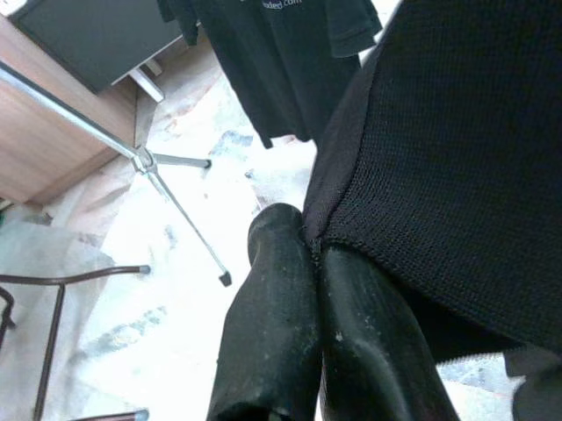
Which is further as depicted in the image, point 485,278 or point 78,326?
point 78,326

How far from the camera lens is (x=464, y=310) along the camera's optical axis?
0.067 m

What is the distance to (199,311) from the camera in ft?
2.918

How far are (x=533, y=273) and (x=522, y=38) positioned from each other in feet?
0.149

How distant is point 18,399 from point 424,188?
138.0 cm

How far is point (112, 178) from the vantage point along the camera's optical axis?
136.5 cm

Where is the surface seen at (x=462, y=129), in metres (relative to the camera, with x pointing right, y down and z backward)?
(0.040, -0.018, -0.077)

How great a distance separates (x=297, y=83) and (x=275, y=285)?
621 millimetres

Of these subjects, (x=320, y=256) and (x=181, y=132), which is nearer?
(x=320, y=256)

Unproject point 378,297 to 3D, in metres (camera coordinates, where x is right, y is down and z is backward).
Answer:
(0.017, 0.015, -0.061)

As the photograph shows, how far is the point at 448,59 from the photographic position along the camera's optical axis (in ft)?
0.254

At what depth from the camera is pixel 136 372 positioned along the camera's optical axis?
893 millimetres

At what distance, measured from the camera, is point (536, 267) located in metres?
0.065

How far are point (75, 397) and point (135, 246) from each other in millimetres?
442

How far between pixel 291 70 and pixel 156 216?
2.369 feet

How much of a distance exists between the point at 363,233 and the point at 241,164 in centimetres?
101.1

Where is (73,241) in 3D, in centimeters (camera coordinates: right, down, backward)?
(-77.2, 11.2, -128.5)

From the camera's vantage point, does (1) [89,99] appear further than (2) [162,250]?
Yes

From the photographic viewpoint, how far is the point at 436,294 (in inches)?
2.65

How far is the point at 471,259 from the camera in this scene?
6.9 cm

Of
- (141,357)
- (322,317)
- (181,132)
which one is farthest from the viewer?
(181,132)

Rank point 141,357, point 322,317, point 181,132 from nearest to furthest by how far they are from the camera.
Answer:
point 322,317 < point 141,357 < point 181,132

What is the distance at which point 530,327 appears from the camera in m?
0.063
